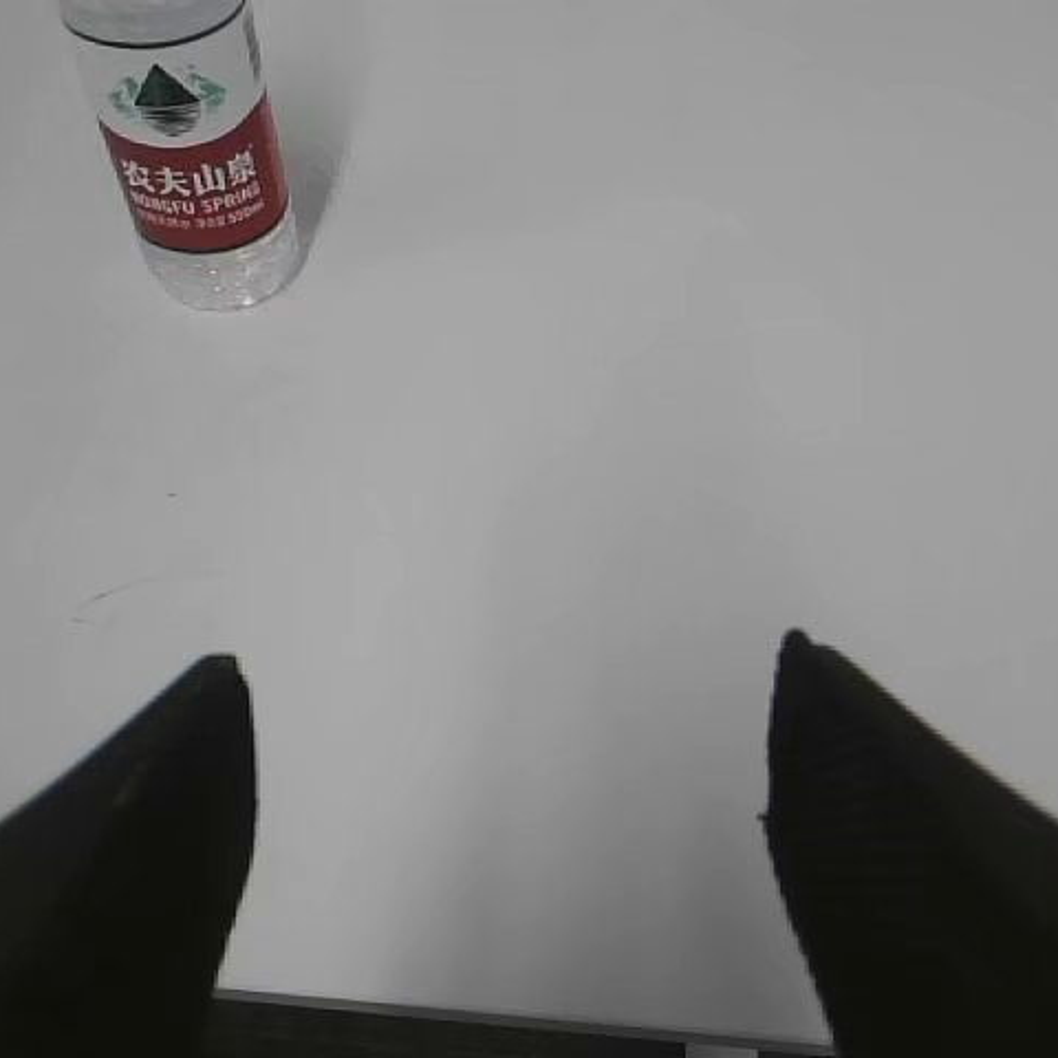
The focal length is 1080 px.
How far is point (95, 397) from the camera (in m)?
0.434
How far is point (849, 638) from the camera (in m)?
0.380
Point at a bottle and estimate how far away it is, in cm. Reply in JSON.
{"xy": [192, 159], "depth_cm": 38.7}
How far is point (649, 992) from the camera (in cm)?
31.5
